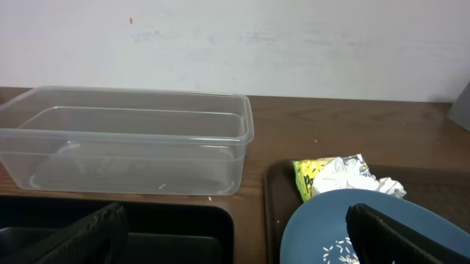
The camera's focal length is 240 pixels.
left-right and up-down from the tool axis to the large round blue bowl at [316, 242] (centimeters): right 9, then down 15
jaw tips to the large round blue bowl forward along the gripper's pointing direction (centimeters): 11
